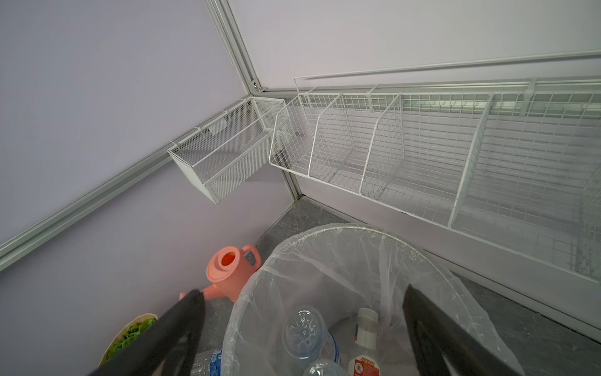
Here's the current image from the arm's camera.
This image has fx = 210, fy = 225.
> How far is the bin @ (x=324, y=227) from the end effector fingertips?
231 mm
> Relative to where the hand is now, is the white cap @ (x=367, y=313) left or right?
Right
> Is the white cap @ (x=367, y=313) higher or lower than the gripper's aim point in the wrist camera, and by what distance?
Down by 256 mm
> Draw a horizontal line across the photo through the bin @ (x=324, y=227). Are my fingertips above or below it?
Below
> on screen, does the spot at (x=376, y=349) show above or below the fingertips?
Below
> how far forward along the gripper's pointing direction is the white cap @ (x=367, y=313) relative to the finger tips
165 mm
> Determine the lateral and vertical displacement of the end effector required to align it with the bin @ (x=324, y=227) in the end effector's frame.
Right by 33 mm, then down by 114 mm
